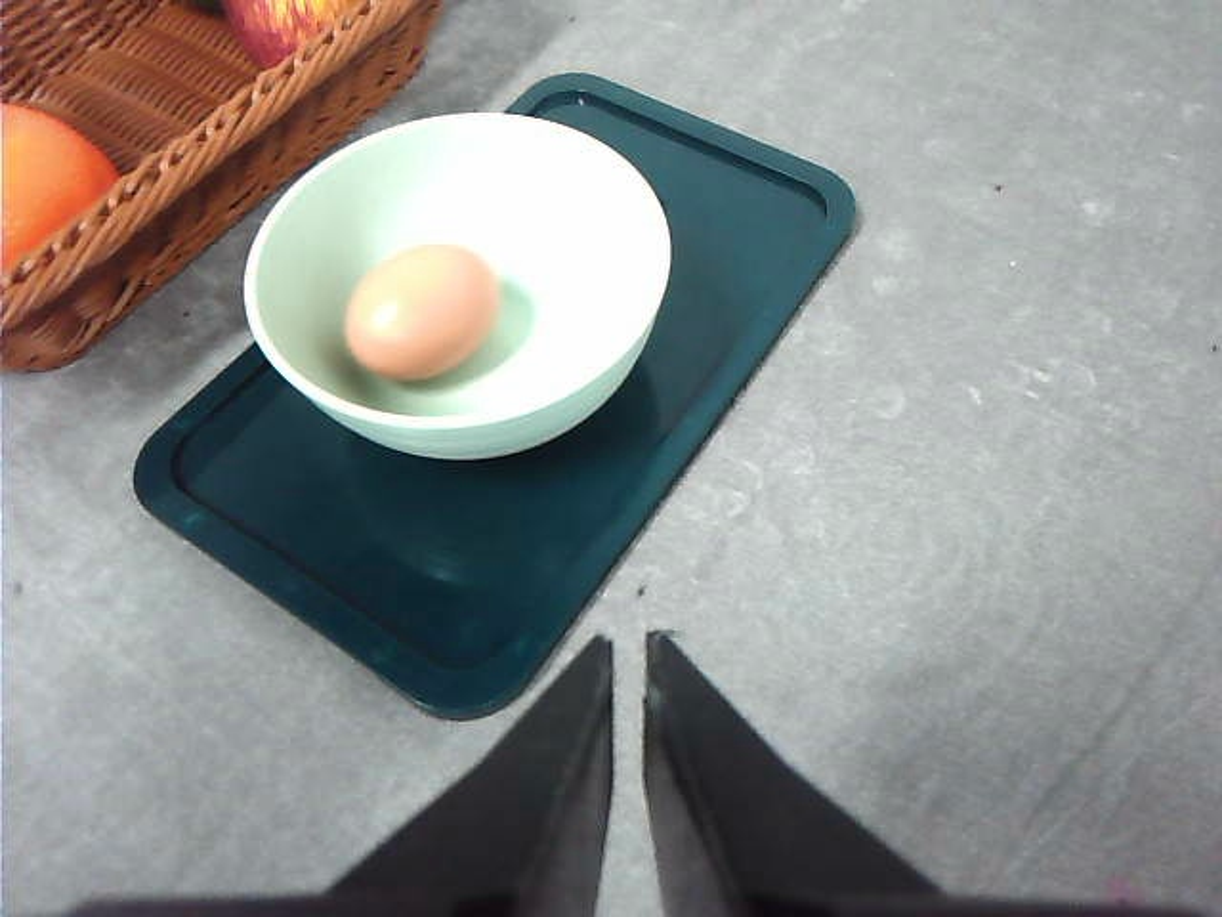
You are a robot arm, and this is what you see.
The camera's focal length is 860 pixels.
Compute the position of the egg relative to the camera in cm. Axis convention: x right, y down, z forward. (-6.7, -4.8, 28.5)
